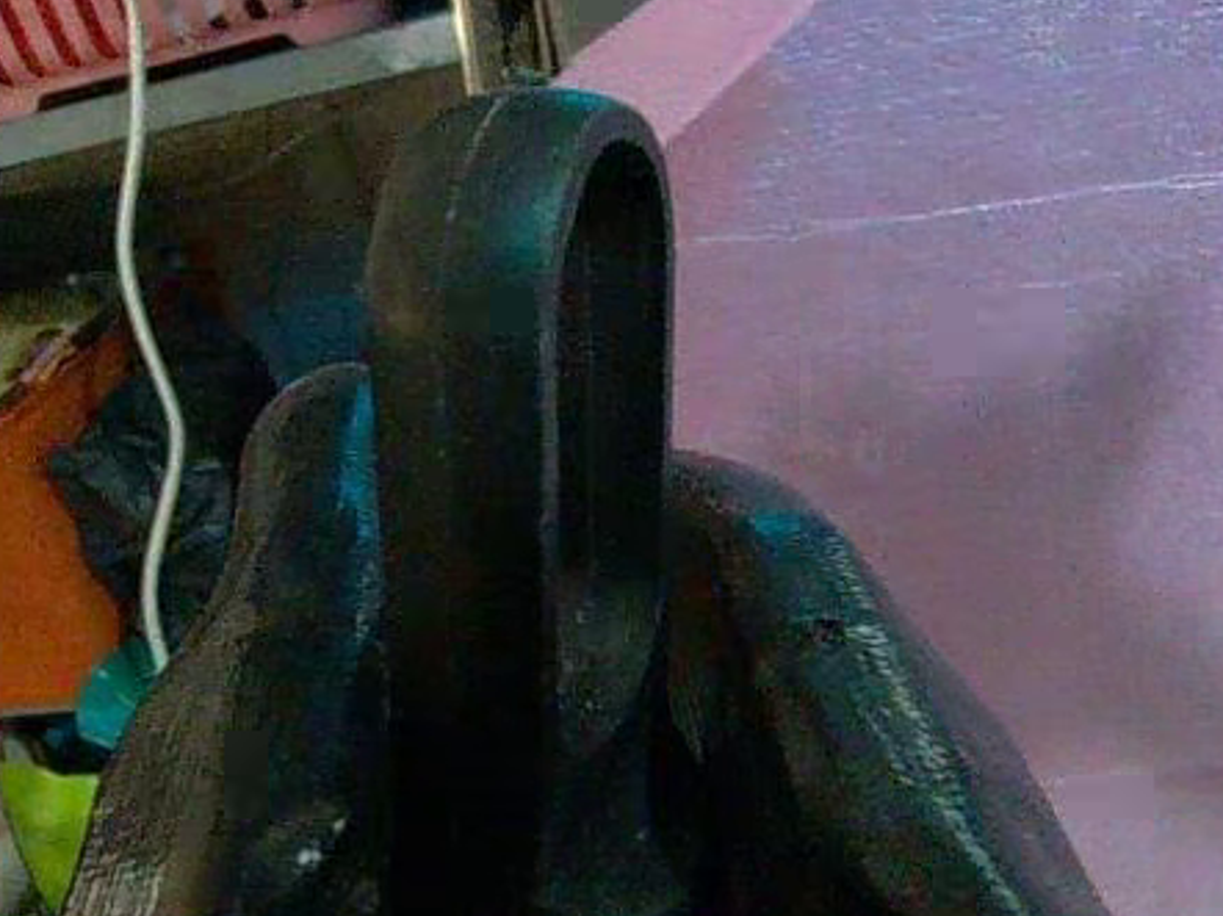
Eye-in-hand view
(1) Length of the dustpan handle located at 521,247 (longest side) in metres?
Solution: Probably 0.047 m.
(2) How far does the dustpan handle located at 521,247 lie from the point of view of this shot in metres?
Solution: I'd say 0.060 m.
